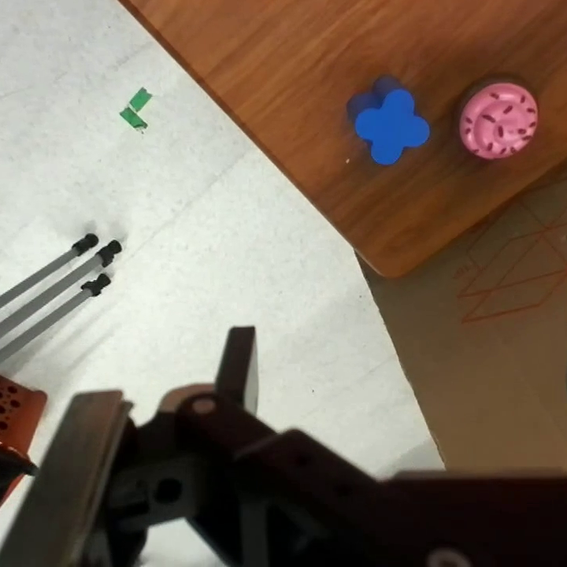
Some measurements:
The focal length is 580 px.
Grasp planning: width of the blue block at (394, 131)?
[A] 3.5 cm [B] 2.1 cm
A
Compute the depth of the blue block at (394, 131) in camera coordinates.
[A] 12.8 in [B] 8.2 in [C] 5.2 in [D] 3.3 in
A
